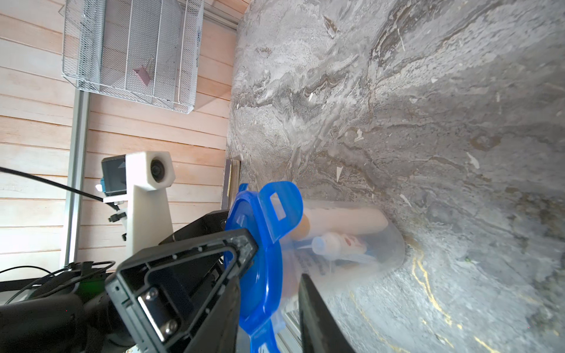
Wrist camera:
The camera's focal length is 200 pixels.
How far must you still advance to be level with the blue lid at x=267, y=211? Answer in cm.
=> Roughly 3 cm
